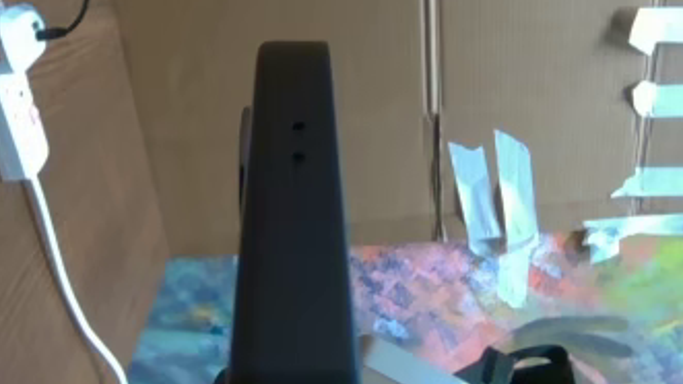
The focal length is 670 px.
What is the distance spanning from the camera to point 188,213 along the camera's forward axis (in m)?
1.070

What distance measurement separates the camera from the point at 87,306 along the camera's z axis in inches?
29.38

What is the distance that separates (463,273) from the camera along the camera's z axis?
115.2 cm

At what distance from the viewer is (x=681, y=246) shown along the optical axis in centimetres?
113.8

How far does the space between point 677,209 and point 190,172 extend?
77.6cm

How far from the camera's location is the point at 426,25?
3.117ft

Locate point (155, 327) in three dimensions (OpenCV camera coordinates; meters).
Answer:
(-0.330, 0.238, 1.176)

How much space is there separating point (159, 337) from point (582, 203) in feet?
2.469

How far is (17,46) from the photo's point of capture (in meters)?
0.518

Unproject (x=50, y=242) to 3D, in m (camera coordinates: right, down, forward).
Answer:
(-0.290, 0.050, 0.652)

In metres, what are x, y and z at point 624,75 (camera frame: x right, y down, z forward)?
(0.409, -0.170, 0.994)

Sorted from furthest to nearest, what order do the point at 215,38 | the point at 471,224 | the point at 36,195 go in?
the point at 471,224, the point at 215,38, the point at 36,195

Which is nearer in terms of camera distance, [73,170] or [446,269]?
[73,170]

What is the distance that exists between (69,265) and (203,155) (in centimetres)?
35.7

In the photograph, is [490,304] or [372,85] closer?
[372,85]

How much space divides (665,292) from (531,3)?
0.571 meters

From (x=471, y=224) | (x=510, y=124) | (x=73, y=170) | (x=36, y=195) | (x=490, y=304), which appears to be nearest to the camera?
(x=36, y=195)

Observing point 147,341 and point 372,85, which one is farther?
point 147,341

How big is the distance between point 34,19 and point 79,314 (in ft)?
1.056

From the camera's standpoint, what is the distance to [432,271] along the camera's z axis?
3.764ft

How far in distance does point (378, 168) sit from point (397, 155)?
35 mm

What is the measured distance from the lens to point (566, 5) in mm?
944

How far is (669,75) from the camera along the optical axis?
99.6 centimetres
